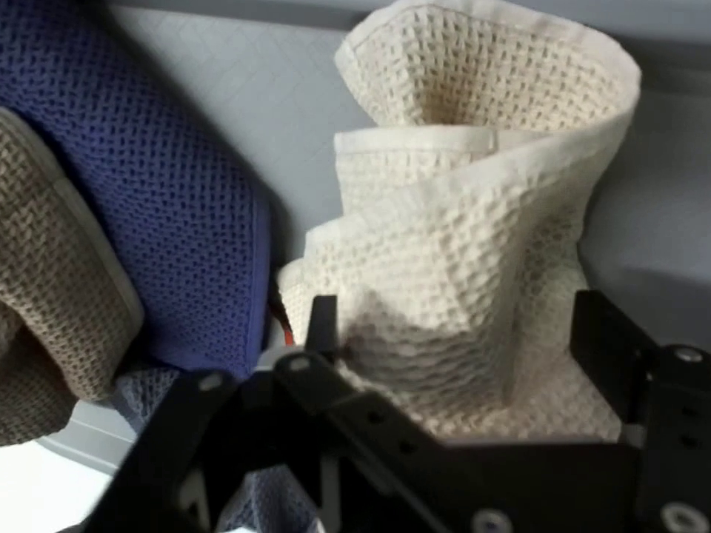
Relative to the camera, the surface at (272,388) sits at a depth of 4.6 inches.
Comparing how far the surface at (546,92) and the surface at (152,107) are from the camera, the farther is the surface at (152,107).
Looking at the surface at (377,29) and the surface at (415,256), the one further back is the surface at (377,29).
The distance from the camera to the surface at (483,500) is 2.9 inches.
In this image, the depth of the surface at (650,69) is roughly 6.7 inches.
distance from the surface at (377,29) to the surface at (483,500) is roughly 5.9 inches
